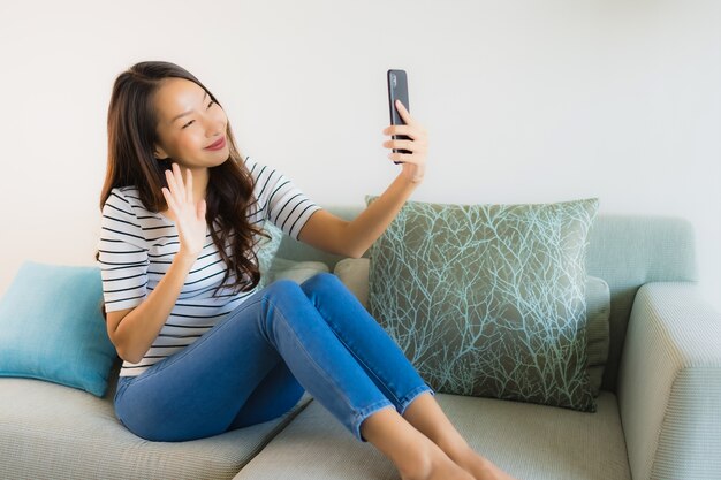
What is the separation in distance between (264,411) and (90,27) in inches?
62.1

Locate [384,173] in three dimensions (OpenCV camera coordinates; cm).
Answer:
(7, -20, 211)

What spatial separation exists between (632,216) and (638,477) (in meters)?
0.74

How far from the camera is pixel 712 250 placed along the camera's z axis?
1.85 metres

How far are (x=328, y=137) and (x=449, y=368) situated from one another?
87cm

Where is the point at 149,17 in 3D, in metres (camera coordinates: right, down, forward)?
(-0.70, -0.74, 2.30)

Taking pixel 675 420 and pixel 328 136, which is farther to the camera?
pixel 328 136

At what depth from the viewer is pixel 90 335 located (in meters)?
1.75

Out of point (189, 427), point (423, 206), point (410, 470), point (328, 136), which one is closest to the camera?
point (410, 470)

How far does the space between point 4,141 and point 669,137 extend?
227cm

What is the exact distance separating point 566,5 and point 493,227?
2.22 ft

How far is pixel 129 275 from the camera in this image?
56.3 inches

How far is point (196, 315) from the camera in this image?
1.52 meters

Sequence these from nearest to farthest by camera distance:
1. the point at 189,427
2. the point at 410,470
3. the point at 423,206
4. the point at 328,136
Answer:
the point at 410,470 < the point at 189,427 < the point at 423,206 < the point at 328,136

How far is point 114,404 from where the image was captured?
1.57 m

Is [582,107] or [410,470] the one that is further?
[582,107]

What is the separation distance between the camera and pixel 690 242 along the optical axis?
172 cm

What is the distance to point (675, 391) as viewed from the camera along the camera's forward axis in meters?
1.17

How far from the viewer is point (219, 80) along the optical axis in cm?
224

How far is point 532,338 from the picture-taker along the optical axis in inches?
61.4

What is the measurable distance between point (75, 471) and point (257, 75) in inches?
50.6

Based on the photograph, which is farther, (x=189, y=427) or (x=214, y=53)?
(x=214, y=53)

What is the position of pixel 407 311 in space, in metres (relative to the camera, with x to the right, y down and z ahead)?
(0.11, 0.17, 1.66)
